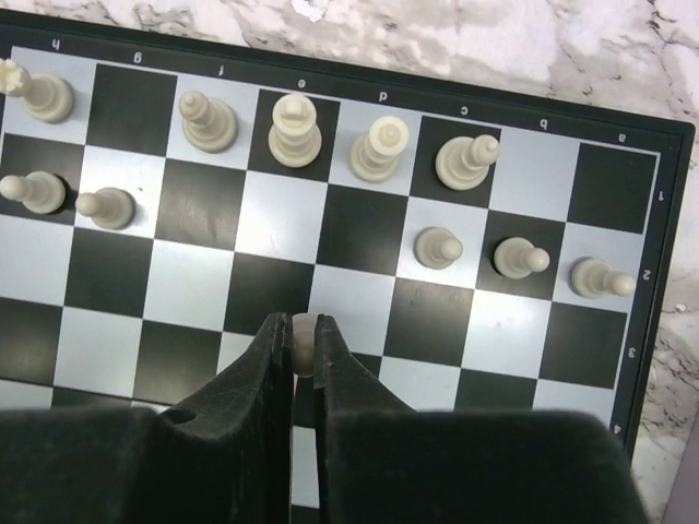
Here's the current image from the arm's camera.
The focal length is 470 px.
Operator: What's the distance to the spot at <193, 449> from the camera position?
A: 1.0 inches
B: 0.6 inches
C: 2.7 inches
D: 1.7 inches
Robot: D
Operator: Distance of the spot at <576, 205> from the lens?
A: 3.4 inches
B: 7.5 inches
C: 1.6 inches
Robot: B
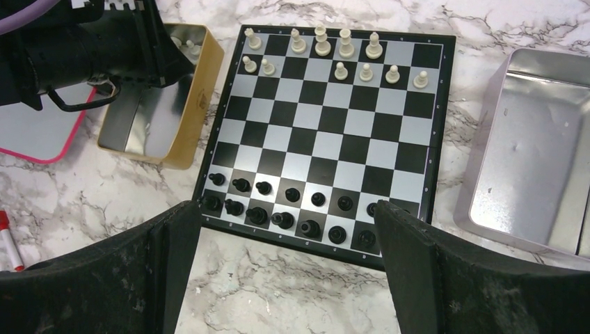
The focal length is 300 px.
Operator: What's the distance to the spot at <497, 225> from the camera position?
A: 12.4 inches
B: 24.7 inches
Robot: A
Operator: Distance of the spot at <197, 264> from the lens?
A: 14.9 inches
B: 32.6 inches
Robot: A
